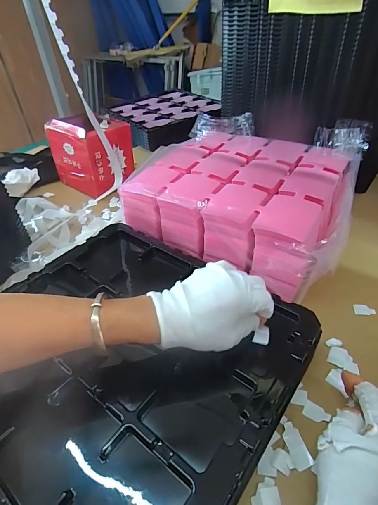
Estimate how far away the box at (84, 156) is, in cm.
74.6
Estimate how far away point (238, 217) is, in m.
0.502
